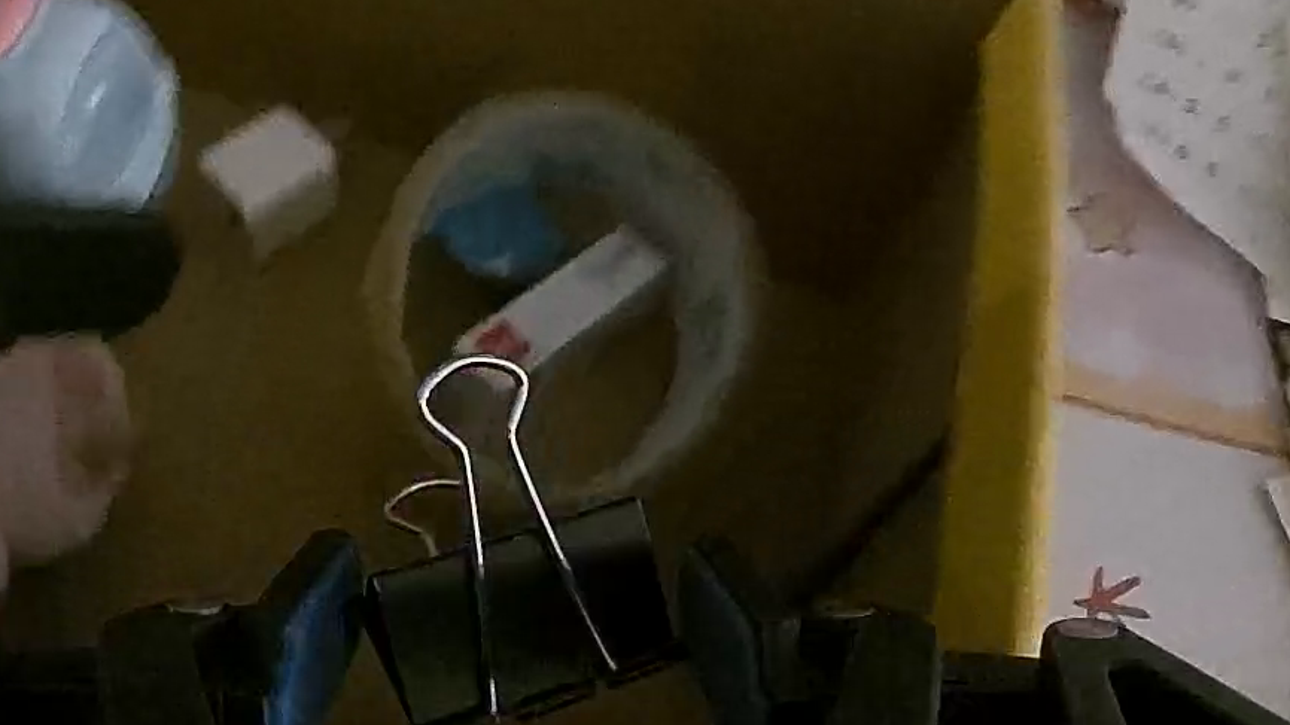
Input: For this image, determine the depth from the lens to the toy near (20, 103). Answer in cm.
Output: around 13.1 cm
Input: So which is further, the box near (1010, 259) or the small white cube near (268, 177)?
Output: the small white cube
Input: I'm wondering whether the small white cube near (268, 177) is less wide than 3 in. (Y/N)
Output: Y
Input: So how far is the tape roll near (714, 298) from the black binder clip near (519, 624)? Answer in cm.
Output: around 12.4 cm
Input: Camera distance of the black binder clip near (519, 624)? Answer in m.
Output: around 0.135 m
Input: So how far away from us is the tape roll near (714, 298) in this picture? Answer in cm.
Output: around 24.4 cm
